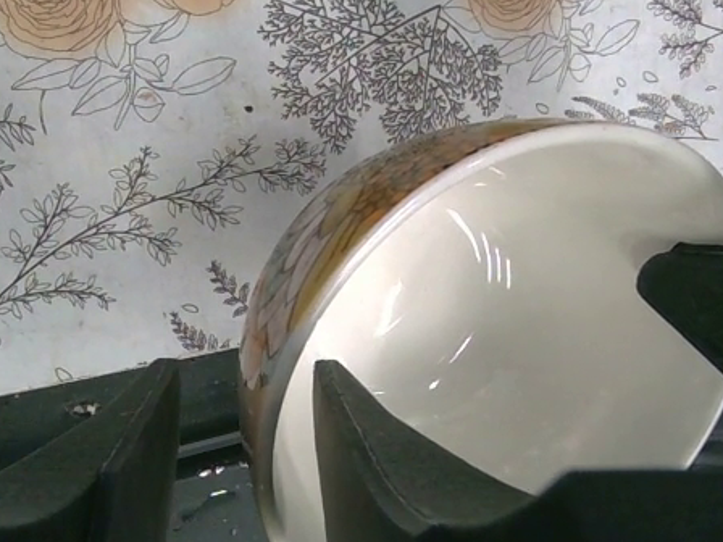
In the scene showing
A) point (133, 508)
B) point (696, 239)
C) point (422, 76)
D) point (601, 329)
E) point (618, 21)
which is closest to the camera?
point (133, 508)

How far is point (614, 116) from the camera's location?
10.45 inches

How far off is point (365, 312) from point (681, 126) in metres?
0.162

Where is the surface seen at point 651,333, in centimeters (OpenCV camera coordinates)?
(7.1, 1.6, 18.3)

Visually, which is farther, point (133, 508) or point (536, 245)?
point (536, 245)

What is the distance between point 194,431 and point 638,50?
0.676 ft

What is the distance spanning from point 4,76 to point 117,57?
0.103 ft

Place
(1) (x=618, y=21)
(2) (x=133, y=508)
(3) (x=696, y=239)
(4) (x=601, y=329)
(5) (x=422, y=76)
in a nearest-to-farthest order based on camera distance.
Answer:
(2) (x=133, y=508)
(3) (x=696, y=239)
(4) (x=601, y=329)
(5) (x=422, y=76)
(1) (x=618, y=21)

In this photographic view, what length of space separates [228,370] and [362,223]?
11.2 centimetres

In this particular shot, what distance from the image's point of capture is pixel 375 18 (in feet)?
0.727

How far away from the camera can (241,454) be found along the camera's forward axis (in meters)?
0.225

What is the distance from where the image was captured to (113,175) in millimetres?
195

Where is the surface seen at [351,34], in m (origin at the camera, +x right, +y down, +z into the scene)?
(-0.004, -0.074, 0.219)

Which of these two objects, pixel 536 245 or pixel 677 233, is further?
pixel 536 245

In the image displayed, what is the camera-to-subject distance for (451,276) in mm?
196

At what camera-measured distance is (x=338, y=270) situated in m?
0.118

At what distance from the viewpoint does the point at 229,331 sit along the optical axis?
0.708 ft

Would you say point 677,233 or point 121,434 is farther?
point 677,233

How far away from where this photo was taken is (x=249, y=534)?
229mm

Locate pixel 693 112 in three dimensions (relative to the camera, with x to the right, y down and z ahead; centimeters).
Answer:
(12.3, -6.0, 28.1)

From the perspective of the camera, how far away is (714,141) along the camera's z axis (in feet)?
0.942

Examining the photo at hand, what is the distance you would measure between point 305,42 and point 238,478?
141 millimetres

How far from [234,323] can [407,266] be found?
0.196 feet
